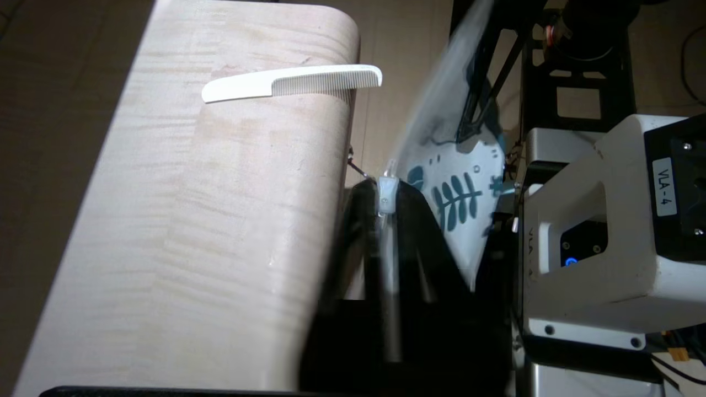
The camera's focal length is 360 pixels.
The extra depth of point (132, 88) over point (301, 308) is 2 inches.
Point (134, 257) appears at a camera distance of 11 inches.
Along the camera's viewing axis, point (122, 315) is 11 inches out.
A straight line from point (289, 83) to point (261, 182) would be 4 inches long.
